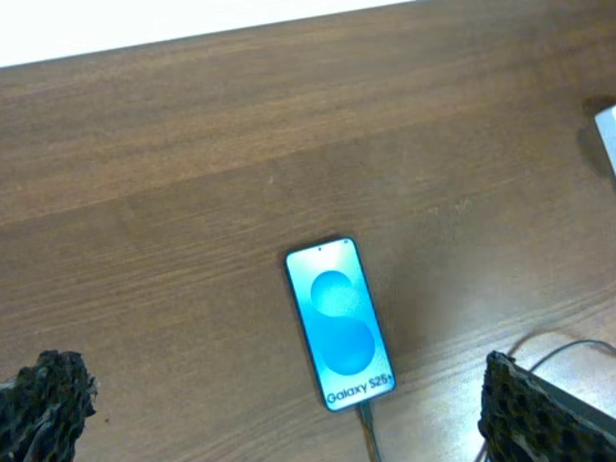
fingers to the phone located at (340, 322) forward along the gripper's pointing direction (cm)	25.9
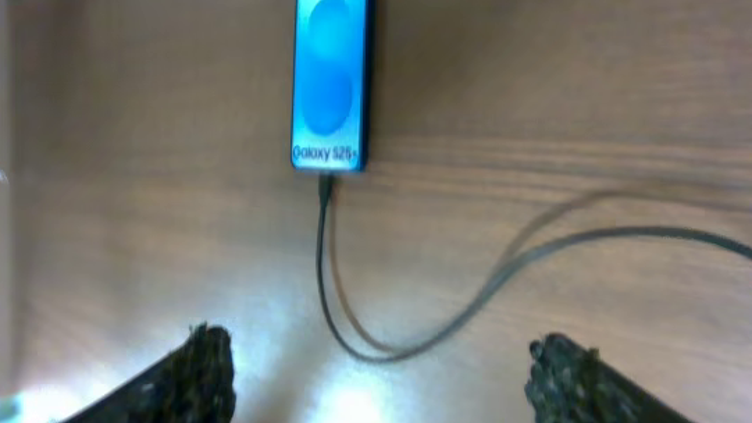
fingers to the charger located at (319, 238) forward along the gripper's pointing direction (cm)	23.9
